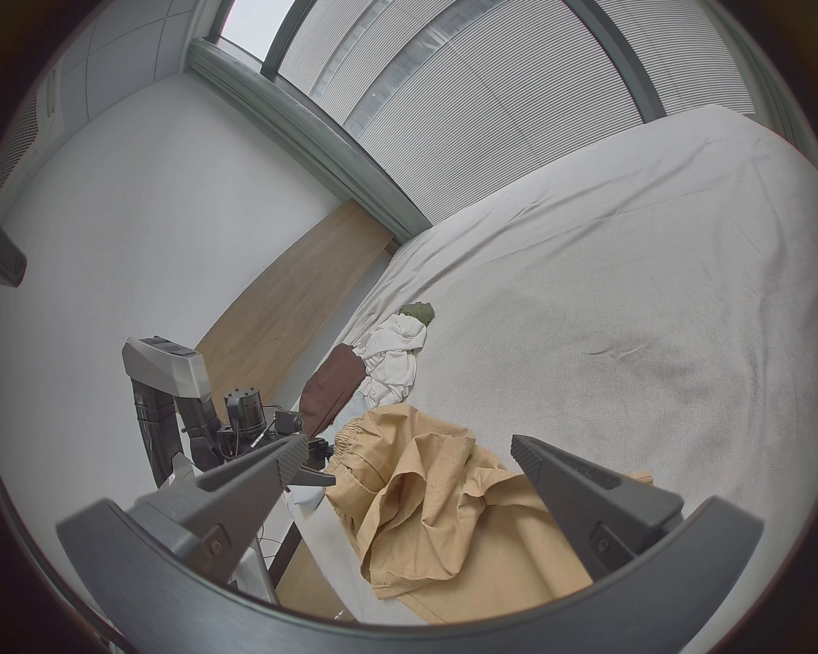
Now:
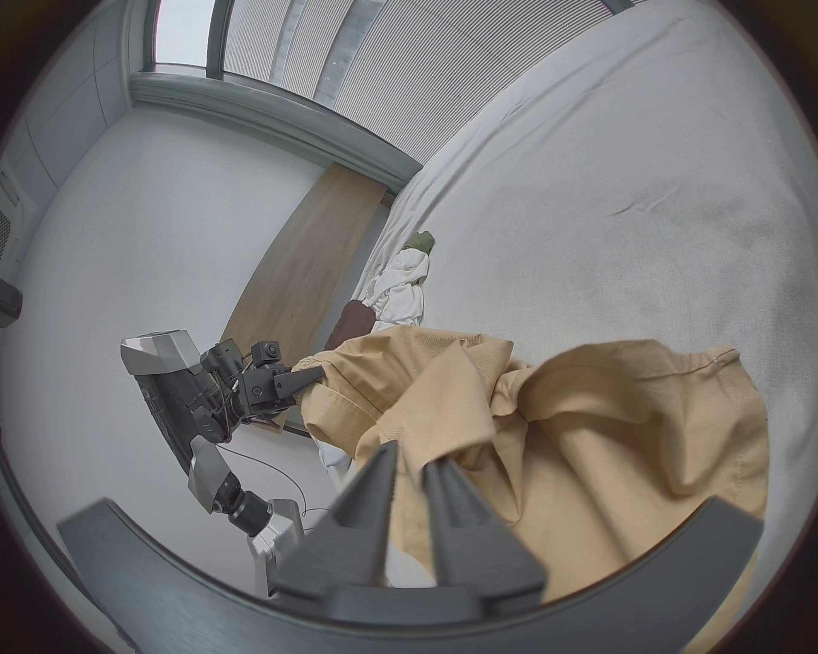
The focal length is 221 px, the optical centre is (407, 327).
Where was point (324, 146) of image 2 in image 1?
[347, 182]
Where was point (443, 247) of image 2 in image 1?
[442, 325]
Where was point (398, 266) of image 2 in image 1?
[397, 330]
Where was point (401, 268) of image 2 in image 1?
[399, 333]
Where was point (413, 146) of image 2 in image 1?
[426, 203]
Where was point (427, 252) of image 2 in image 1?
[426, 324]
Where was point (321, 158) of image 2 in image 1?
[341, 190]
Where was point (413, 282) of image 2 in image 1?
[408, 351]
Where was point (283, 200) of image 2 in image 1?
[295, 221]
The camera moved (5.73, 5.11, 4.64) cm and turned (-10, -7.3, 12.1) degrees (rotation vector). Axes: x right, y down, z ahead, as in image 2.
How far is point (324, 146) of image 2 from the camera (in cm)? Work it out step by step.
Same point in image 1: (347, 182)
Lens distortion: too large to triangulate
Estimated depth: about 101.5 cm
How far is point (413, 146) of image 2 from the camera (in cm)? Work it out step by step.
Same point in image 1: (426, 203)
Lens distortion: too large to triangulate
Estimated depth: about 105.4 cm
